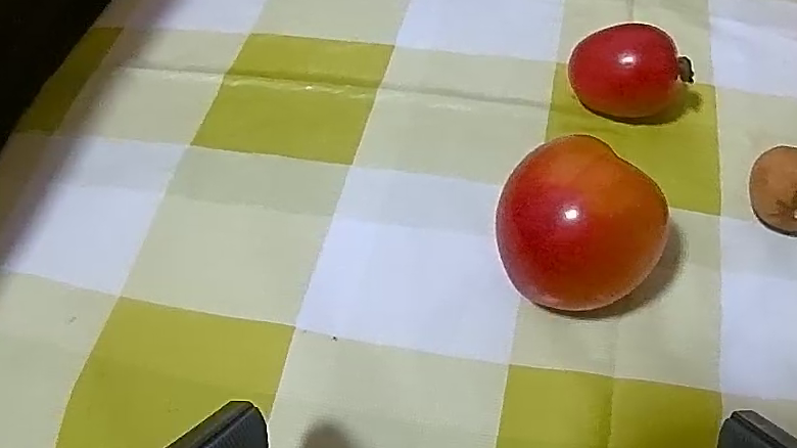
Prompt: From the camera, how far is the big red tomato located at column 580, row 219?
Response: 7.1 inches

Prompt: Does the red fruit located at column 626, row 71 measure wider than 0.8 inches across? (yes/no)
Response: yes

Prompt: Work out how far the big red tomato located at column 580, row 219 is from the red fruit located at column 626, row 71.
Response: 2.7 inches

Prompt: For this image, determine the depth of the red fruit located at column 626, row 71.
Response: 9.0 inches

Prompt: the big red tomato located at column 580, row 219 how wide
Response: 1.7 inches

